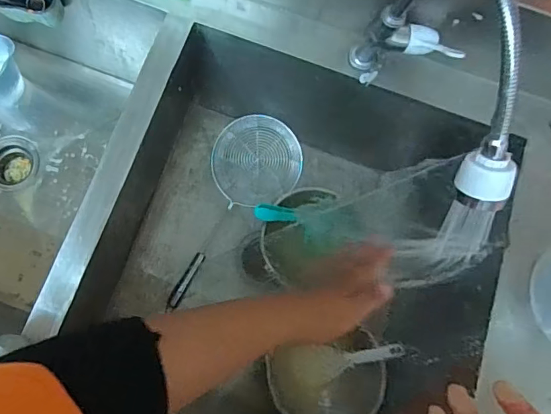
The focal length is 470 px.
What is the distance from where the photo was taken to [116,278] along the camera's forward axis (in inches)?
32.35

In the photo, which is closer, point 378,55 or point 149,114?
point 149,114

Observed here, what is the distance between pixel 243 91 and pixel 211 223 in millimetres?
268

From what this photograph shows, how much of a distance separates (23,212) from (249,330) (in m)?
0.603

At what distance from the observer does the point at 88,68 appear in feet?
3.009

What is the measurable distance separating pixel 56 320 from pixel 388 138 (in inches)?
24.84

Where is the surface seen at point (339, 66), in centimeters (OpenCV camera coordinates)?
(8.8, -20.5, 68.9)

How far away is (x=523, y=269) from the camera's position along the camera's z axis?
67.1 centimetres

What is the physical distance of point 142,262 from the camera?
2.830 ft

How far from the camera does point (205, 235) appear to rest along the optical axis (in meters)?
0.914

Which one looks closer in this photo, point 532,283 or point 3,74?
point 532,283

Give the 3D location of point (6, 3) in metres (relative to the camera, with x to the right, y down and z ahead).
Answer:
(-0.424, -0.321, 0.657)

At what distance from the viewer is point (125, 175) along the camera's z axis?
59.8 centimetres

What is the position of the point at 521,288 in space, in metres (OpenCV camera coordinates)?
(0.303, 0.100, 0.663)

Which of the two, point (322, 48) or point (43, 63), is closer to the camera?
point (322, 48)

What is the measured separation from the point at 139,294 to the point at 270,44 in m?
0.504

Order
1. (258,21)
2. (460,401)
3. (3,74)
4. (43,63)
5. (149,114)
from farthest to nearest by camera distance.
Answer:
(43,63) > (3,74) > (258,21) > (149,114) > (460,401)

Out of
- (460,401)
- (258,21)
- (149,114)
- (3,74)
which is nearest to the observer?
(460,401)

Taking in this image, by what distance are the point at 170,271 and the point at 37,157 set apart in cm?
35.2

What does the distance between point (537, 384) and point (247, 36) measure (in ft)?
1.927

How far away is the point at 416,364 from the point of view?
80.4 centimetres

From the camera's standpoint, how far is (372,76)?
0.689m

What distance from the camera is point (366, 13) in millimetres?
662
